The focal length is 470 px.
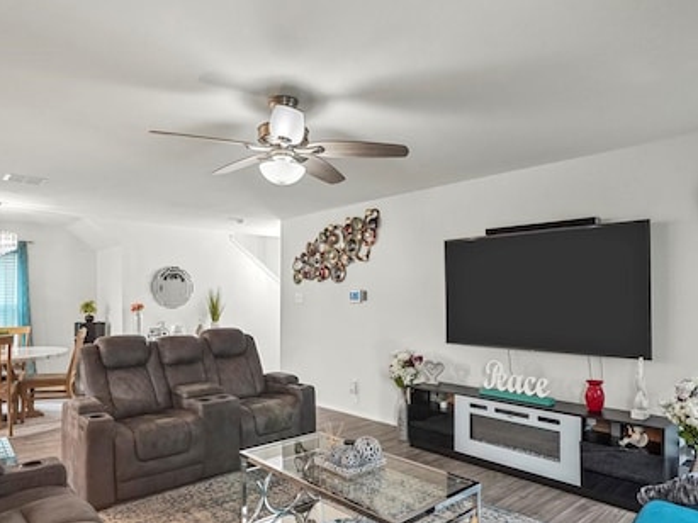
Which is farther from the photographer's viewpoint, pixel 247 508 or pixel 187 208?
pixel 187 208

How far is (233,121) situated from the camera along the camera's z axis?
2.91 meters

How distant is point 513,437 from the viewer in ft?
11.7

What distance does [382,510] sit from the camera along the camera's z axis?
200 cm

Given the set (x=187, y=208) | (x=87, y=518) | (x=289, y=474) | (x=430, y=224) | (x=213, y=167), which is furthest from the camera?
(x=187, y=208)

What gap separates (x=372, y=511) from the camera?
77.4 inches

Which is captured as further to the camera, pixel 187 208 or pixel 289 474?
pixel 187 208

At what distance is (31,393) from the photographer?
5.19 meters

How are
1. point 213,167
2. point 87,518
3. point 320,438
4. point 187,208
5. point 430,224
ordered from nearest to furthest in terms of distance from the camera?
point 87,518, point 320,438, point 213,167, point 430,224, point 187,208

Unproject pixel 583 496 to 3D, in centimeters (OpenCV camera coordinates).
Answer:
(159, 160, 312)

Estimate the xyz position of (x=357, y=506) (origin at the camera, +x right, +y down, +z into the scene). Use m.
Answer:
(0.04, 1.09, 2.02)

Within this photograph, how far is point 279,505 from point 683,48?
3.21 meters

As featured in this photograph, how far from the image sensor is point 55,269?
6983 mm

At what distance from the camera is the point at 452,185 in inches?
177

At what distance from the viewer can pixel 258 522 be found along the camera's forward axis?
2.65m

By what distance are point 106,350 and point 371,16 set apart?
123 inches

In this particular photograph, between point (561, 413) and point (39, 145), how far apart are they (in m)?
4.11

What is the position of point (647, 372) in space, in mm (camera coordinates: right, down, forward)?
(2085, 785, 3258)

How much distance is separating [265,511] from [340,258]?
317 cm

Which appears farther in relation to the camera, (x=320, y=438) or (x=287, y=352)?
(x=287, y=352)

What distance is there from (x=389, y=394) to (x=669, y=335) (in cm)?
262

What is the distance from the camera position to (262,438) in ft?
12.3

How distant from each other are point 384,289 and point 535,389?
1.90 meters
